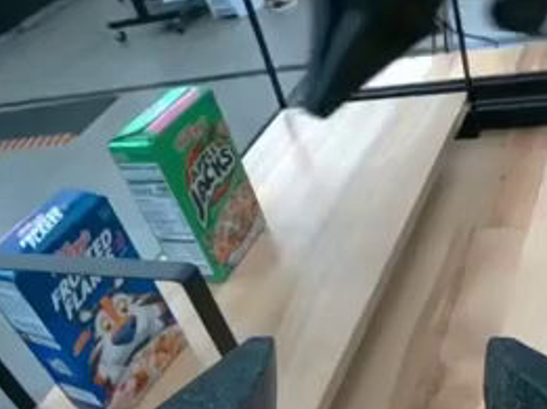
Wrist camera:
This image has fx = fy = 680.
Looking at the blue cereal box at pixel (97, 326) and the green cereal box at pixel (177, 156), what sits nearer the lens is the blue cereal box.
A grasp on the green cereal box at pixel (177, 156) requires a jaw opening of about 8.1 centimetres.
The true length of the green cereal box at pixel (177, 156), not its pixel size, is 12.9 centimetres.
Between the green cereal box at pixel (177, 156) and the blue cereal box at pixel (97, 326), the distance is 12.4 centimetres.
